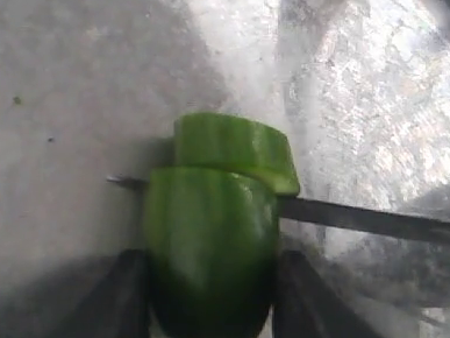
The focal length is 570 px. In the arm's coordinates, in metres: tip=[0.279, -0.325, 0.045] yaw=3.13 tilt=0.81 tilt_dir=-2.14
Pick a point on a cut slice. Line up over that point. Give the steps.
Cut slice: at (235, 147)
Going straight down, the gripper lands at: (212, 292)
Error right in the image ≈ -0.002 m
Error up in the image ≈ 0.028 m
Image right, in the arm's axes = (cos(yaw), sin(yaw)) = (cos(3.13), sin(3.13)) = (-1.000, 0.012)
Image up, in the arm's axes = (-sin(yaw), cos(yaw)) = (-0.012, -1.000)
Move = error right × image right + error up × image up = -0.002 × (-1.000, 0.012) + 0.028 × (-0.012, -1.000) = (0.002, -0.028) m
New position = tip + move = (0.279, -0.325) + (0.002, -0.028) = (0.281, -0.353) m
Distance to move = √(0.002² + (-0.028)²) = 0.028 m
Lined up before moving (within 0.02 m)? 0.028 ≥ 0.02, so no
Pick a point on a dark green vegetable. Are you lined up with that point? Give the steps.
Dark green vegetable: at (212, 258)
Going straight down, the gripper lands at: (212, 292)
Error right in the image ≈ -0.007 m
Error up in the image ≈ 0.006 m
Image right, in the arm's axes = (cos(yaw), sin(yaw)) = (cos(3.13), sin(3.13)) = (-1.000, 0.012)
Image up, in the arm's axes = (-sin(yaw), cos(yaw)) = (-0.012, -1.000)
Move = error right × image right + error up × image up = -0.007 × (-1.000, 0.012) + 0.006 × (-0.012, -1.000) = (0.007, -0.006) m
New position = tip + move = (0.279, -0.325) + (0.007, -0.006) = (0.286, -0.331) m
Distance to move = √(0.007² + (-0.006)²) = 0.009 m
Lined up (within 0.02 m)? 0.009 < 0.02, so yes
